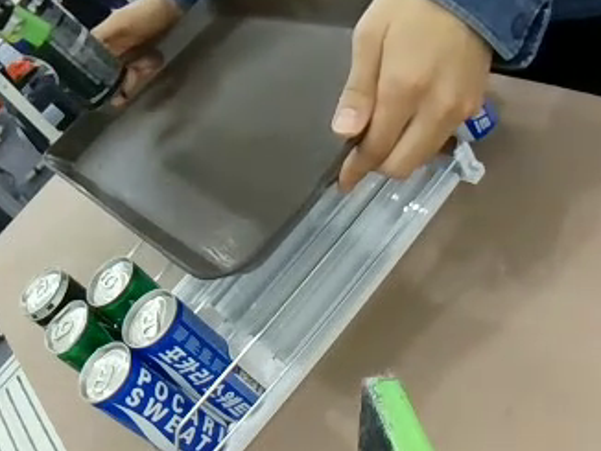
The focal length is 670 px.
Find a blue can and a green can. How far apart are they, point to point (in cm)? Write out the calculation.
Blue can: pixel (120, 385), depth ≈ 47.9 cm
Green can: pixel (120, 280), depth ≈ 55.9 cm
Offset in the image plane ≈ 7.3 cm
Depth offset = 55.9 − 47.9 = 8.0 cm
Total distance = √(offset in the image plane² + depth offset²) = √(7.3² + 8.0²) = 10.8 cm
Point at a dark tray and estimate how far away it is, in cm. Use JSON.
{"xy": [223, 151], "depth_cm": 55.7}
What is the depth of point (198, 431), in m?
0.532
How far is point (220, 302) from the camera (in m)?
0.676
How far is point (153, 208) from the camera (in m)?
0.567
